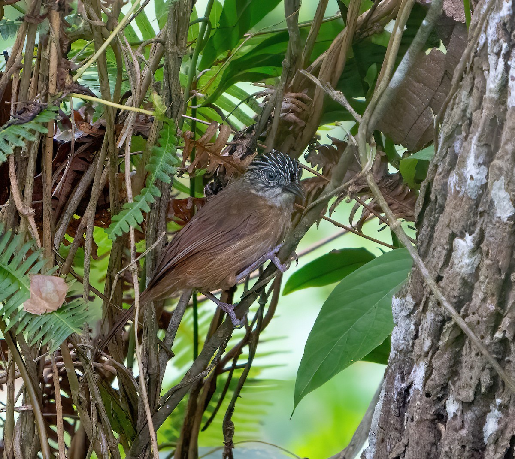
Input: Give me the range from the camera to the fern frond located at (151, 191). Round it. Answer in a sentence.
Output: The camera is separated from the fern frond located at (151, 191) by 38cm.
Input: Distance, the brown bird located at (229, 234) to the green leaf located at (352, 321)? Round it. Answer in a sentence.
Output: Going straight from the brown bird located at (229, 234) to the green leaf located at (352, 321) covers 11cm.
Input: depth from camera for the green leaf located at (352, 321)
Round it. Answer in a sentence.
Output: The distance from the camera to the green leaf located at (352, 321) is 40cm.
Input: How wide must the gripper open to fit around the brown bird? Round it. Answer in a sentence.
Output: The width across the brown bird works out to 7cm.
